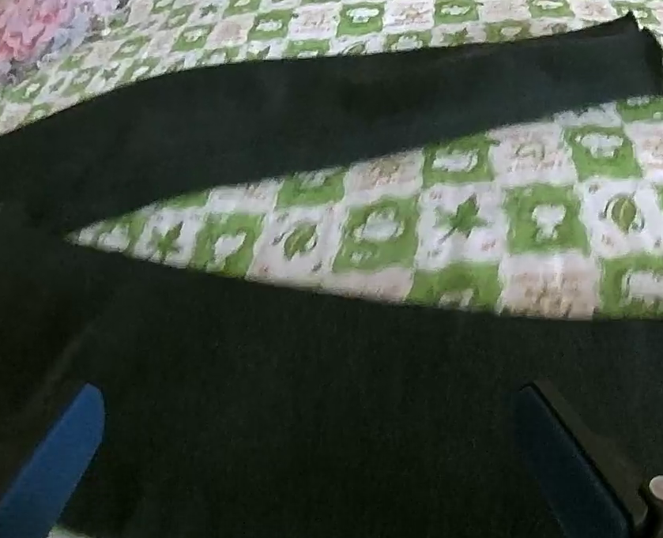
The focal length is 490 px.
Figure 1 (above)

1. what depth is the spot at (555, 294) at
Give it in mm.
Approximately 184mm.
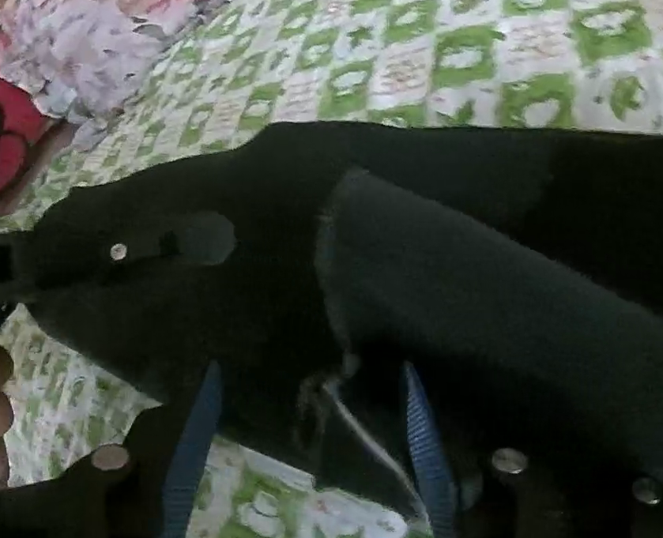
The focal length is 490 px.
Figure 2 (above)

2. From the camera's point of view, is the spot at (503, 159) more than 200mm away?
No
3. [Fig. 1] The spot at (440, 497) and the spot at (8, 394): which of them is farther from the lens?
The spot at (8, 394) is further away.
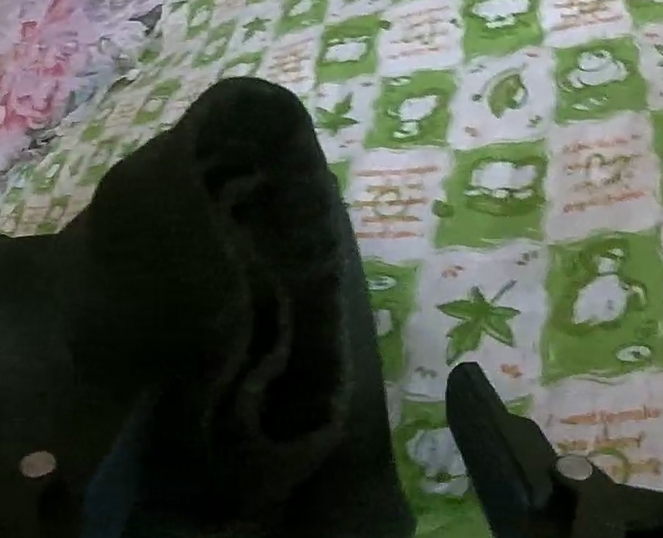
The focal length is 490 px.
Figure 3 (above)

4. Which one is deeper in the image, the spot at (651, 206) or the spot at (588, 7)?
The spot at (588, 7) is more distant.
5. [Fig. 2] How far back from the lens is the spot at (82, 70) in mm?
Approximately 503mm.
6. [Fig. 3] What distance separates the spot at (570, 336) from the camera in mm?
It's 124mm away.
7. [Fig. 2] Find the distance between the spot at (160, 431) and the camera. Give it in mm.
Somewhere near 89mm.
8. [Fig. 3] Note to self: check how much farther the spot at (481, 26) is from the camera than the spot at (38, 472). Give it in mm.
My estimate is 128mm.
